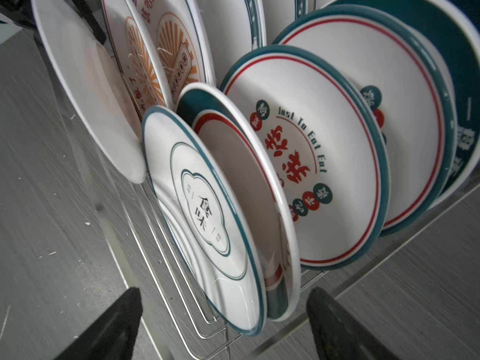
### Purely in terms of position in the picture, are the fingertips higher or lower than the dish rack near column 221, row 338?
higher

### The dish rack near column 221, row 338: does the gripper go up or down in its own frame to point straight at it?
down

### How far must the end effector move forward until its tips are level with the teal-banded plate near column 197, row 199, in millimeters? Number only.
75

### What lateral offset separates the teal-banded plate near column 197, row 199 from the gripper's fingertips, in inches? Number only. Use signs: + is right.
-0.8

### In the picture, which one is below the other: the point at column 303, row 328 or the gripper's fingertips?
the point at column 303, row 328

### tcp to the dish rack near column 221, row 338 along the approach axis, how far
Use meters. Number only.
0.077

